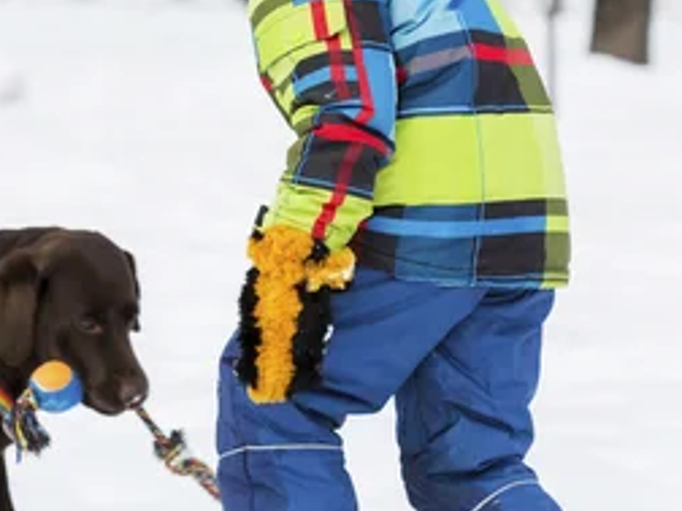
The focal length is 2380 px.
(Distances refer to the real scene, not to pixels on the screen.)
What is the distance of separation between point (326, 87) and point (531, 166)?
40 cm

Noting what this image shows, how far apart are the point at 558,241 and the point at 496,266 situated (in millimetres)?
134

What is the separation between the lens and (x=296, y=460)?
380cm

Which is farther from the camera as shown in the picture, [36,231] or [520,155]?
[36,231]

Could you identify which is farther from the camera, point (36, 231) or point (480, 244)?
point (36, 231)

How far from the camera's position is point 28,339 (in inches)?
171

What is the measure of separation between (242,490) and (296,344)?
0.33 meters

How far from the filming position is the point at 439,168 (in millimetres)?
3712

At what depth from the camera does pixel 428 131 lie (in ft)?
12.2

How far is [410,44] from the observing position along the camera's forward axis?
12.2 ft

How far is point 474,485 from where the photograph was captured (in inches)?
151

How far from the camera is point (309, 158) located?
3.56m

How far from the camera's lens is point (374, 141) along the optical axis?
11.7 ft

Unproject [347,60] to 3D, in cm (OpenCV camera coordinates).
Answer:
(1, -29, 358)

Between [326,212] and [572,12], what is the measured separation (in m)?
18.9

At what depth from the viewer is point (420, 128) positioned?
12.2ft

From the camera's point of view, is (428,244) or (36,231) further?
(36,231)

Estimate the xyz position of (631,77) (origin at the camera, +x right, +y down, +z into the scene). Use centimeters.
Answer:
(183, -113, 1499)

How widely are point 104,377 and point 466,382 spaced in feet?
2.75

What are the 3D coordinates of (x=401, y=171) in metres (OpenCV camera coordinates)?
(0.09, -0.13, 3.71)

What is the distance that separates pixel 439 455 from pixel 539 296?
0.30 metres
